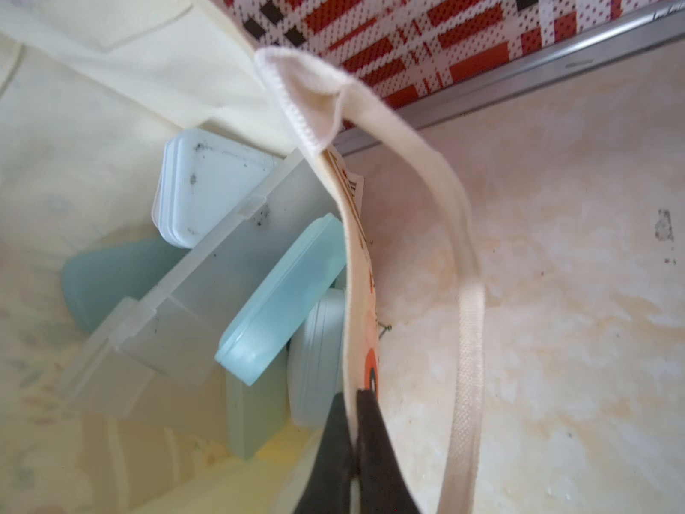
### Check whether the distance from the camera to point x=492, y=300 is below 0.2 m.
no

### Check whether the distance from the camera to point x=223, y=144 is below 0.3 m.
yes

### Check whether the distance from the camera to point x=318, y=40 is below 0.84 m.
yes

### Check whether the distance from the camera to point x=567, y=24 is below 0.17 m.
no

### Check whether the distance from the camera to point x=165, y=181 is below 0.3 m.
yes

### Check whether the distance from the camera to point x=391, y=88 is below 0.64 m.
yes

